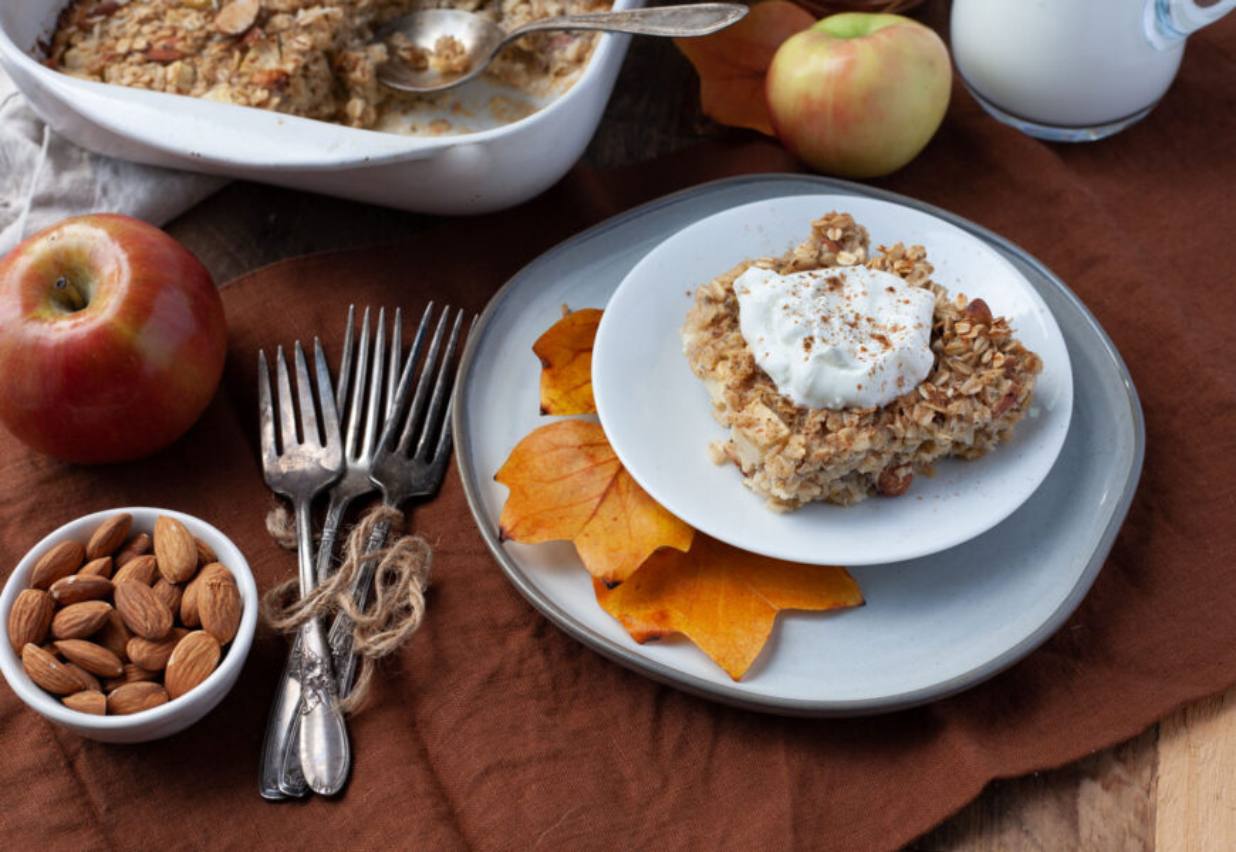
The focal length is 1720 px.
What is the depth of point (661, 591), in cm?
61.9
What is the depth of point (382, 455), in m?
0.663
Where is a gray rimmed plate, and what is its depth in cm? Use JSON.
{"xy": [904, 601], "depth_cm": 62.1}
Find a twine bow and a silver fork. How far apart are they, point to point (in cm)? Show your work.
Twine bow: at (337, 591), depth: about 61.5 cm
Silver fork: at (340, 499), depth: about 65.4 cm
Offset in the image plane: about 3.2 cm
Depth offset = 65.4 - 61.5 = 3.9 cm
Straight-line distance = sqrt(offset in the image plane^2 + depth offset^2) = sqrt(3.2^2 + 3.9^2) = 5.0 cm
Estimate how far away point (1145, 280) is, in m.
0.724
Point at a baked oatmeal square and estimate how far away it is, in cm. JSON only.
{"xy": [867, 433], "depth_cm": 60.5}
